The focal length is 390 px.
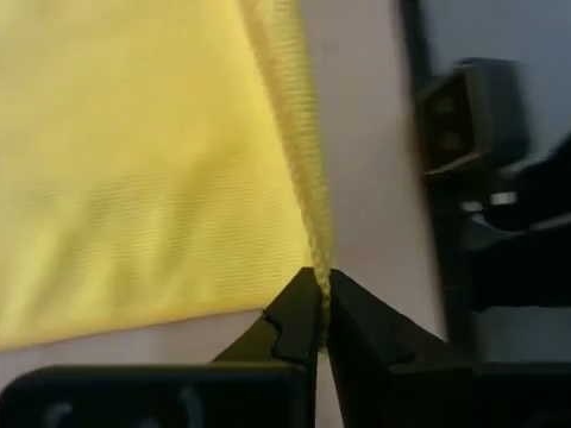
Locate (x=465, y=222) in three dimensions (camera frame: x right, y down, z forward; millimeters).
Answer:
(94, 5, 200)

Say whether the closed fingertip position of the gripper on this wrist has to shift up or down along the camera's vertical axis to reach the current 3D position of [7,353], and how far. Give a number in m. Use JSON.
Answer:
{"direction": "down", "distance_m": 0.038}

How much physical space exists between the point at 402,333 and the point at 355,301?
0.051 ft

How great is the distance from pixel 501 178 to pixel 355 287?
115 mm

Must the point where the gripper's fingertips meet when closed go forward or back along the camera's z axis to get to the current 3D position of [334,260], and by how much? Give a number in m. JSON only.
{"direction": "forward", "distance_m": 0.081}

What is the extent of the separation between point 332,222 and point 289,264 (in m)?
0.032

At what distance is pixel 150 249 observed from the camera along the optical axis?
6.92 inches

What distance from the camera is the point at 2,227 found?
16.6 cm

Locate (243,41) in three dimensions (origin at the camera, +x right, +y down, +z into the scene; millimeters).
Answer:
(-22, -90, 200)

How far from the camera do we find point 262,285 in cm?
17.8

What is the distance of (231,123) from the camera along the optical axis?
0.632 ft

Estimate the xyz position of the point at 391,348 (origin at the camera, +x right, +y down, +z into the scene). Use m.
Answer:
(0.017, 0.022, 0.062)

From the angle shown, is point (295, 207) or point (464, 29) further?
point (464, 29)

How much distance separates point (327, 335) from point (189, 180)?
117 millimetres

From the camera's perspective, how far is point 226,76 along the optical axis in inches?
7.74

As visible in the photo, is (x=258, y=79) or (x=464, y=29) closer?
(x=258, y=79)

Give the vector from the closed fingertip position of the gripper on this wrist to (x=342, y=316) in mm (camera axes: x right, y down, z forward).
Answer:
(2, 1, -30)

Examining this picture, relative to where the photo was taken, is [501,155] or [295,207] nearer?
[501,155]

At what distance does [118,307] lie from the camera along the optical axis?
169 mm

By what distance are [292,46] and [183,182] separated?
0.088 meters

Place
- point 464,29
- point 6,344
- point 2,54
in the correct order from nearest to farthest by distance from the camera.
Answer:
point 6,344 → point 2,54 → point 464,29

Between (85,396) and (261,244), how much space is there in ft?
0.483

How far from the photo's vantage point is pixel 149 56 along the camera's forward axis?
0.191 meters

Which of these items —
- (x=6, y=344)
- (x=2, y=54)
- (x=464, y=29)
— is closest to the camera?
(x=6, y=344)

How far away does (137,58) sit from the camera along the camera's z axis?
190 millimetres

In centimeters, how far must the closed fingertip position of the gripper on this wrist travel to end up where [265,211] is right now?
8.1

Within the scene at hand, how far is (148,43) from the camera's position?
0.193 meters
